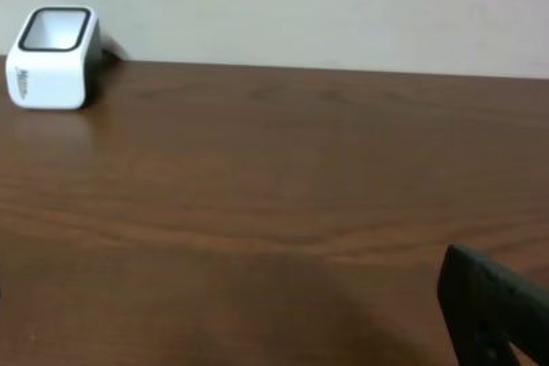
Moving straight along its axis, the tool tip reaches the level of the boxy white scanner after 15 inches.
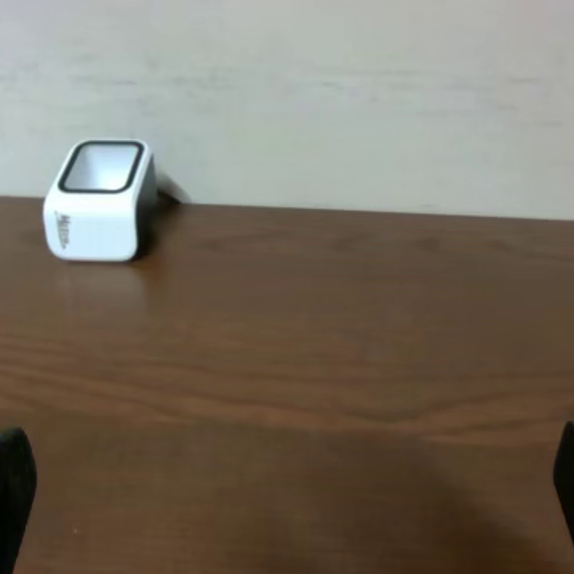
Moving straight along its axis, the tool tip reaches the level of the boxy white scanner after 15 inches.
